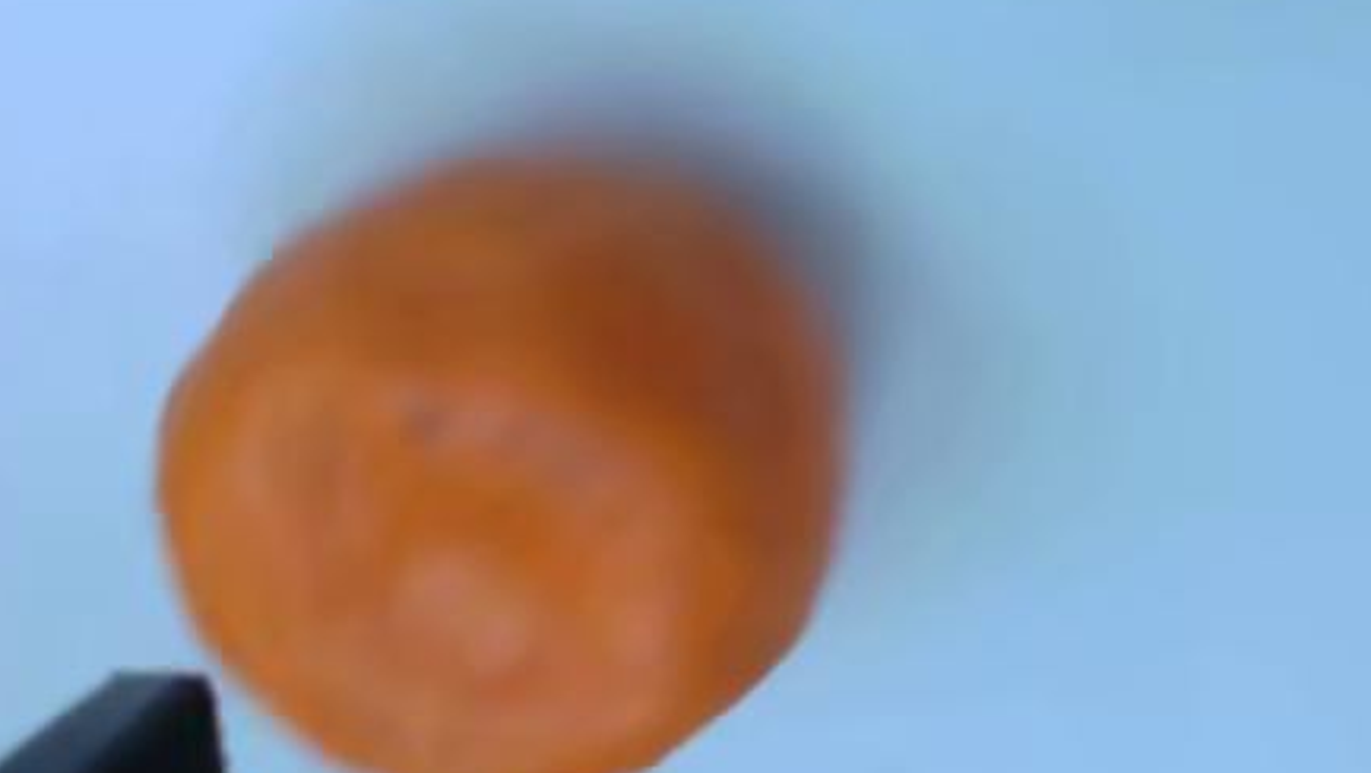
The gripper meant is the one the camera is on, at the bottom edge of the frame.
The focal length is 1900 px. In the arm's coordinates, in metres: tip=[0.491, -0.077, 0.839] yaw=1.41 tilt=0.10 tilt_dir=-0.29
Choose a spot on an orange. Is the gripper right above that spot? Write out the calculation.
Orange: at (498, 470)
Spot straight below the gripper: (870, 63)
Error right in the image ≈ -0.036 m
Error up in the image ≈ -0.020 m
Image right, in the arm's axes = (cos(yaw), sin(yaw)) = (cos(1.41), sin(1.41)) = (0.160, 0.987)
Image up, in the arm's axes = (-sin(yaw), cos(yaw)) = (-0.987, 0.160)
Move = error right * image right + error up * image up = -0.036 * (0.160, 0.987) + (-0.020) * (-0.987, 0.160) = (0.014, -0.039) m
Target = tip + move = (0.491, -0.077) + (0.014, -0.039) = (0.505, -0.116) m
Distance to move = sqrt(0.014^2 + (-0.039)^2) = 0.041 m
Lined up (within 0.02 m)? 0.041 >= 0.02, so no
